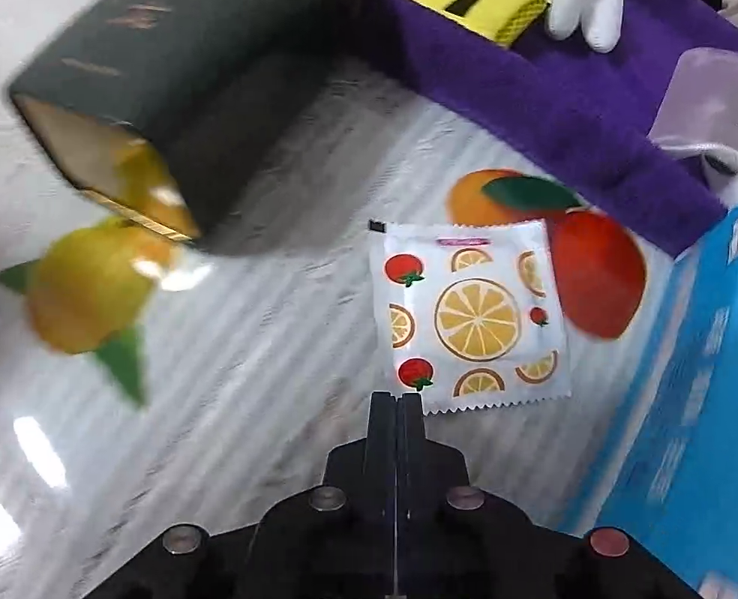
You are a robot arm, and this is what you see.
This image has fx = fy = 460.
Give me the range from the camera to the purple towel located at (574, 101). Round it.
0.14 m.
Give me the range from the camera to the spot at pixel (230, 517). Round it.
0.12 m.
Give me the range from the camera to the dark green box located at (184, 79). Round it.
0.10 m.
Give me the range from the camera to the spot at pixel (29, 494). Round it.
0.11 m.
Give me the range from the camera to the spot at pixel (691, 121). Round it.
0.16 m.
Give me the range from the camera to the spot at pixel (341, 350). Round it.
0.14 m.
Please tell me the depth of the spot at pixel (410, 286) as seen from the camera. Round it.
0.15 m.
